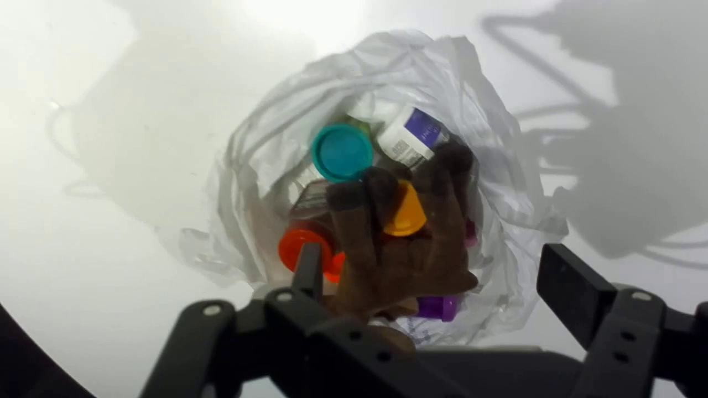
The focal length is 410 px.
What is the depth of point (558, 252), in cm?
14.7
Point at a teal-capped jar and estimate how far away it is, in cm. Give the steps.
Pixel: (342, 152)
Edge pixels: (311, 157), (372, 146)
Apparent span = sqrt((372 - 311)^2 + (157 - 146)^2) = 62 px
Real span ≈ 4.9 cm
Depth = focal length * real span / apparent span = 410 * 4.9 / 62 = 32.4 cm
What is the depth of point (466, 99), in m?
0.29
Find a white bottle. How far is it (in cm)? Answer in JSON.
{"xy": [407, 135], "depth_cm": 32.0}
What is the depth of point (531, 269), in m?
0.34
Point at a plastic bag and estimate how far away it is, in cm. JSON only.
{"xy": [420, 72], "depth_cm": 29.0}
